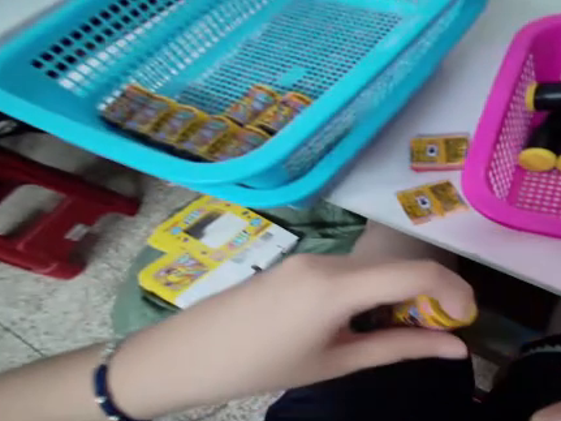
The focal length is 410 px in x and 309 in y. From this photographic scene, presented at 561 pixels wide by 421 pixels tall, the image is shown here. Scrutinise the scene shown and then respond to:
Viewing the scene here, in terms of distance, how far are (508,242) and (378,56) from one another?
0.663 ft

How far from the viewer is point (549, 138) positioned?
31.0cm

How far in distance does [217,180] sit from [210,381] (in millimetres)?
125

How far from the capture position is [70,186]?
136.4 centimetres

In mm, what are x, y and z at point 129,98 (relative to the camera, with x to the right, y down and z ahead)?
(-113, -117, 388)

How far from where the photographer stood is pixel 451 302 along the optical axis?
160mm

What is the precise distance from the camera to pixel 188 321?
0.184 meters

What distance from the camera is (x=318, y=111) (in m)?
0.234

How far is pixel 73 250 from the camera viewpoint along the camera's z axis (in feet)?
4.848

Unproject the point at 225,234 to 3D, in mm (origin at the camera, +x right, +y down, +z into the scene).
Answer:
(-102, 67, 910)

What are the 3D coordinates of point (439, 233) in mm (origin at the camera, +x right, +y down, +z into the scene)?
(131, 25, 322)

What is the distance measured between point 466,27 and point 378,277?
0.332 m

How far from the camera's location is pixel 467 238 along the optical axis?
31.2 cm

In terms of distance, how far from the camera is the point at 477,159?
0.254 m

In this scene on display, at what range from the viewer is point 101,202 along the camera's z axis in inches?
56.94
